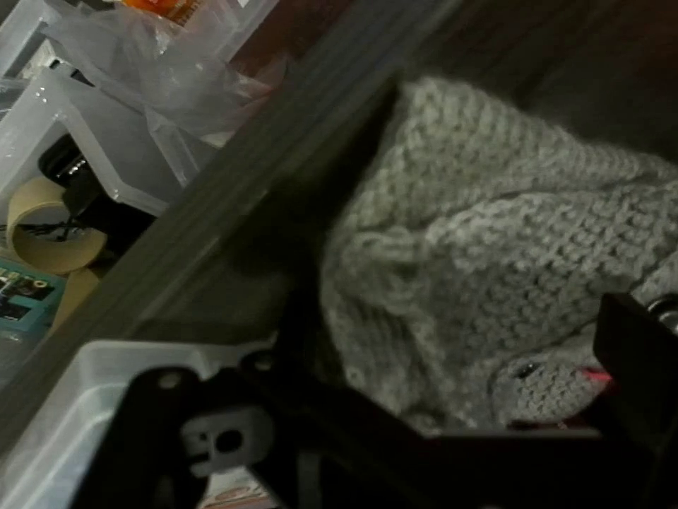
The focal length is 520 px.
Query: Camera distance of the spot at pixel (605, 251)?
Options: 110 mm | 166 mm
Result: 166 mm
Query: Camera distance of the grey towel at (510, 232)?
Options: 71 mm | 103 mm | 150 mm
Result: 150 mm
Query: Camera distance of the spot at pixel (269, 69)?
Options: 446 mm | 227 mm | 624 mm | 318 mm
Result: 318 mm
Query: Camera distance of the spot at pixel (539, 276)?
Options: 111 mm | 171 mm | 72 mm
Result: 171 mm
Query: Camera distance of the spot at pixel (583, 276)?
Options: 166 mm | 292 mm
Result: 166 mm
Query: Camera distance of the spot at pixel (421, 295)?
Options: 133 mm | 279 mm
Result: 133 mm
